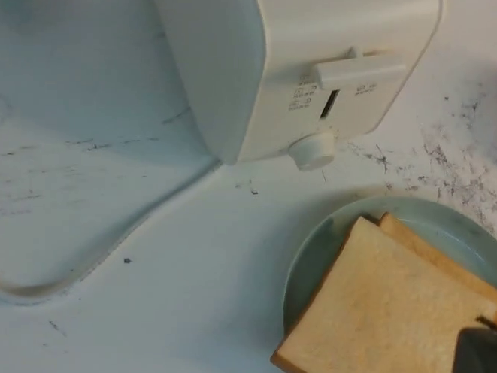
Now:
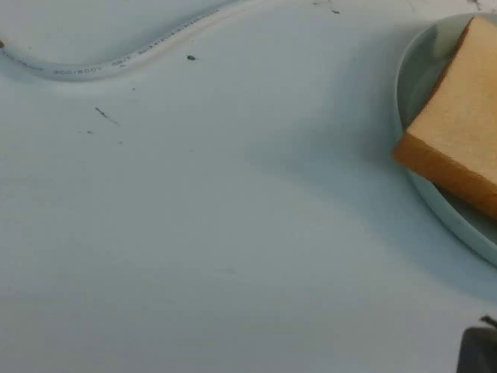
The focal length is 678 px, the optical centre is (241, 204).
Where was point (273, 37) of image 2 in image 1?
[195, 230]
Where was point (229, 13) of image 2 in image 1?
[160, 211]
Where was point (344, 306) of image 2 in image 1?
out of view
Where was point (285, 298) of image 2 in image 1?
out of view
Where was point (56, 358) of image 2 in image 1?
out of view
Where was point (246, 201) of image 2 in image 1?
out of view
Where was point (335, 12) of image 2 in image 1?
[253, 194]
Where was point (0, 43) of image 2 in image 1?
out of view
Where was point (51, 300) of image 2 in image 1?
out of view
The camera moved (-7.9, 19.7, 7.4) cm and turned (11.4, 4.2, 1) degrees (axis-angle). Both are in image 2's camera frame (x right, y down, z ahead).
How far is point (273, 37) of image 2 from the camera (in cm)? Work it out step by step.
In image 1: (195, 230)
Lens distortion: small
Corrected for the turn = (195, 230) rotated by (-11.4, -4.2, -1) degrees = (144, 370)
Shift in y = 370 - 37 = 333 px
Pixels from centre = 370 - 204 = 166 px
Depth = (focal length * move down - pixels from centre * move ahead) / shift = (678 * 19.7 - 166 * 7.4) / 333 = (13356.6 - 1228.4) / 333 = 12128.2 / 333 = 36.4 cm
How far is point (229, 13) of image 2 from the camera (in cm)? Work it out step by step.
In image 1: (160, 211)
Lens distortion: small
Corrected for the turn = (160, 211) rotated by (-11.4, -4.2, -1) degrees = (108, 351)
Shift in y = 351 - 13 = 338 px
Pixels from centre = 351 - 204 = 147 px
Depth = (focal length * move down - pixels from centre * move ahead) / shift = (678 * 19.7 - 147 * 7.4) / 338 = (13356.6 - 1087.8) / 338 = 12268.8 / 338 = 36.3 cm
